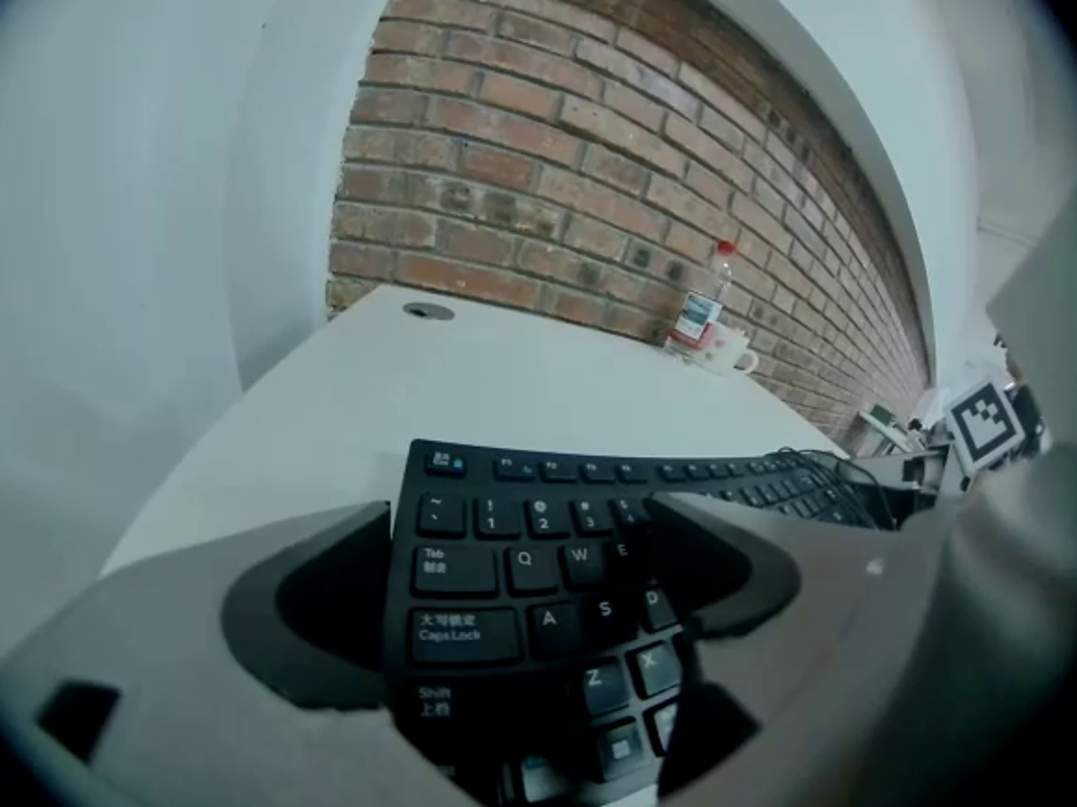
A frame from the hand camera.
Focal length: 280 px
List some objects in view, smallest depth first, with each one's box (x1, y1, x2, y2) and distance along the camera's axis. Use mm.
clear plastic bottle: [664, 242, 737, 359], 412 mm
white mug: [699, 324, 759, 376], 452 mm

